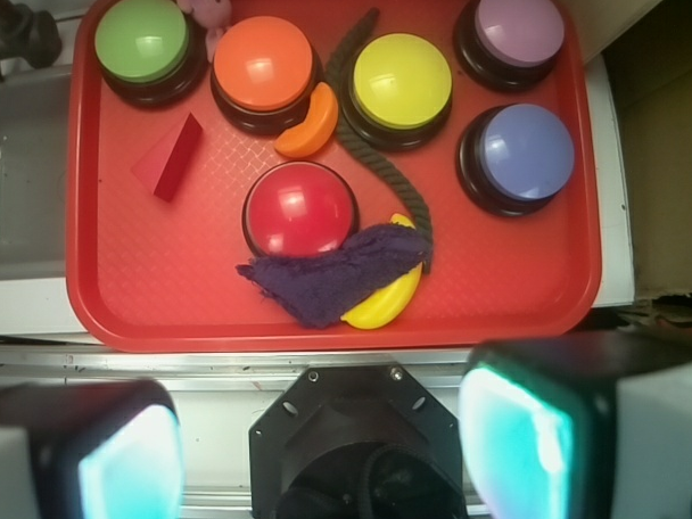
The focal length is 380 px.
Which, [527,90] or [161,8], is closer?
[161,8]

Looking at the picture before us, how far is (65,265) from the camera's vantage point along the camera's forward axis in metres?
0.264

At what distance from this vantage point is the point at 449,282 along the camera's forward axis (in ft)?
0.963

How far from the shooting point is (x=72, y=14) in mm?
298

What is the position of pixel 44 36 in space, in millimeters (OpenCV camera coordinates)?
(-250, -187, 275)

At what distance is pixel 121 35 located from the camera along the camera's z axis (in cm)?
26.0

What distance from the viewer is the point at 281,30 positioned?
26.4 cm

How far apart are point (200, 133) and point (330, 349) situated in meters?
0.194

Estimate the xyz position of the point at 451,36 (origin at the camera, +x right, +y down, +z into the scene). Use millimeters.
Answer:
(88, -185, 309)

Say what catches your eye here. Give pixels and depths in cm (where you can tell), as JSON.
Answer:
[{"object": "small red wedge block", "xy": [170, 158], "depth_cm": 25.9}, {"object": "dark blue cloth", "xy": [332, 273], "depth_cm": 24.5}, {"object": "dark rope", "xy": [393, 178]}, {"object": "red button", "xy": [299, 208], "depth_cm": 25.4}]

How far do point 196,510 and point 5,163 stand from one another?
12.81 inches

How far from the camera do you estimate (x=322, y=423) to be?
226 millimetres

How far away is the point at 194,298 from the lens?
0.278 metres

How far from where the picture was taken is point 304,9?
30.2 cm

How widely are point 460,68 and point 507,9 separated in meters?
0.053

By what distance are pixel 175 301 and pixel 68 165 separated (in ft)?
0.439

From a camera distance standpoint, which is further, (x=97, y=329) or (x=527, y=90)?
(x=527, y=90)
